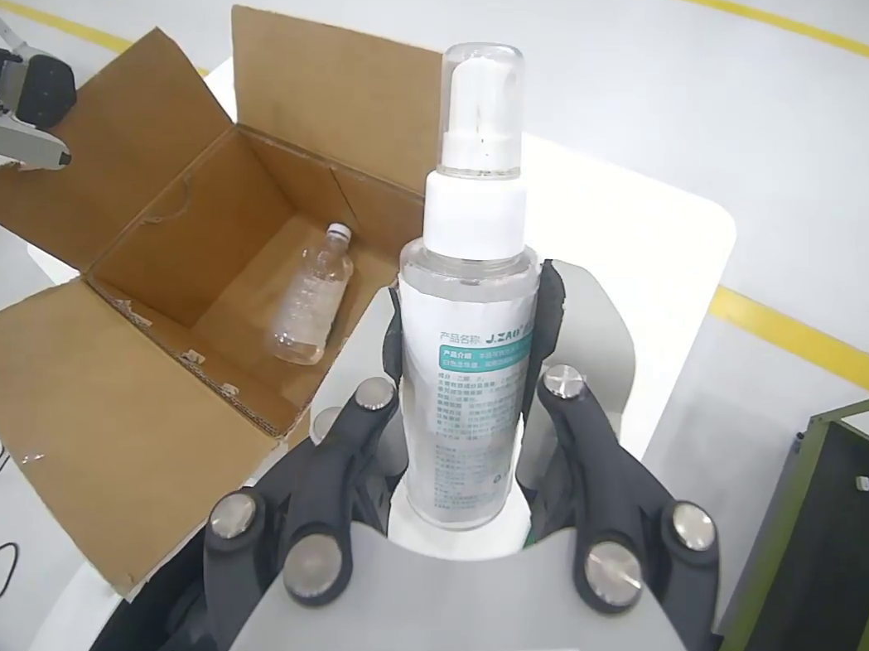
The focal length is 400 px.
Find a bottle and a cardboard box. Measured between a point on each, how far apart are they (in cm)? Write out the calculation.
Bottle: at (470, 277), depth ≈ 9.3 cm
Cardboard box: at (186, 216), depth ≈ 45.3 cm
Gap across the image ≈ 34.0 cm
Depth gap = 45.3 - 9.3 = 36.0 cm
Distance = sqrt(gap across the image^2 + depth gap^2) = sqrt(34.0^2 + 36.0^2) = 49.5 cm
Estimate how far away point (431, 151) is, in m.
0.348
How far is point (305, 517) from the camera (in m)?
0.062
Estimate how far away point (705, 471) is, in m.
0.905
